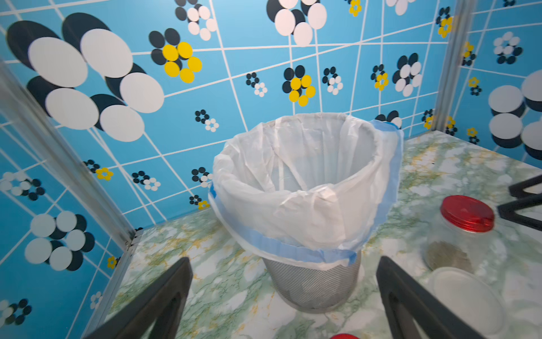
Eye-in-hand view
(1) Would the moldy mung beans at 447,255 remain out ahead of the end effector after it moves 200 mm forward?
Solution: no
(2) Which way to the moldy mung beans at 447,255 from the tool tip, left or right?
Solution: right
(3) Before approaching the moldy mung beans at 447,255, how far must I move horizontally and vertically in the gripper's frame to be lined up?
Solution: right 288 mm, down 198 mm
